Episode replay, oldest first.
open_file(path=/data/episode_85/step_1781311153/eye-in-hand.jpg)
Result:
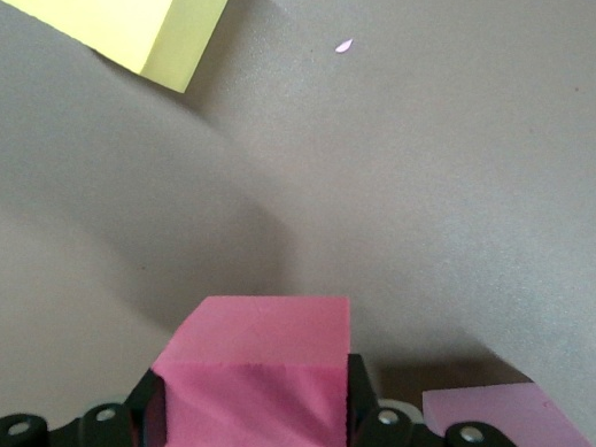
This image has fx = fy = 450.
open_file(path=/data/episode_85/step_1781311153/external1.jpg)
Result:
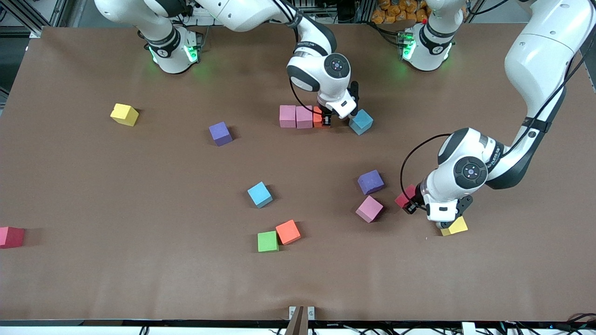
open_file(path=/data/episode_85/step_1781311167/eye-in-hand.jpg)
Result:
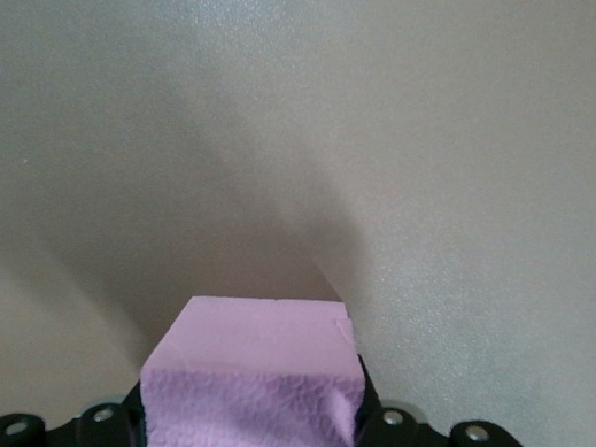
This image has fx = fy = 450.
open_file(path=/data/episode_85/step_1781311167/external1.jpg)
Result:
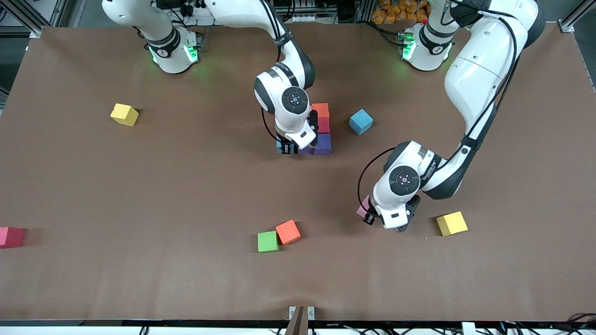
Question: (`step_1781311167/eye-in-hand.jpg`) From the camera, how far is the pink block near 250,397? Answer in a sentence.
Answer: Seen from the camera, the pink block near 250,397 lies at a depth of 4.5 inches.

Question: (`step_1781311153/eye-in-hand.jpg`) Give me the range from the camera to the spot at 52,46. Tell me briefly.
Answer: The spot at 52,46 sits 8.4 inches from the camera.

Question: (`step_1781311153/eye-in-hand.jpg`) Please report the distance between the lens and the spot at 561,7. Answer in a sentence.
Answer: The image puts the spot at 561,7 at a depth of 8.0 inches.

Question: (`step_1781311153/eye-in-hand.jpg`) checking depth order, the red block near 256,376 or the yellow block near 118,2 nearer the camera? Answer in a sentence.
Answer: Comparing the red block near 256,376 with the yellow block near 118,2, the nearer to the camera is the red block.

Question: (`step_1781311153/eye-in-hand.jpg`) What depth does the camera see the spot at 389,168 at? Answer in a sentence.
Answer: Relative to the camera, the spot at 389,168 sits at a depth of 8.7 inches.

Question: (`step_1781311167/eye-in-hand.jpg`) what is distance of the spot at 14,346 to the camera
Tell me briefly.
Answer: The spot at 14,346 sits 7.0 inches from the camera.

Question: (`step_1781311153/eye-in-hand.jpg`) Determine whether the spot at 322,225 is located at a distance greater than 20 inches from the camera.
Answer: No

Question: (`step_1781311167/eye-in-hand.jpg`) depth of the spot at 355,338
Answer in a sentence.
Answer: Looking through the camera, the spot at 355,338 is about 7.0 inches away.

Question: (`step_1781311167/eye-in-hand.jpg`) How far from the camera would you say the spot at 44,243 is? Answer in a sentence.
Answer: From the look of it, the spot at 44,243 is 6.8 inches from the camera.

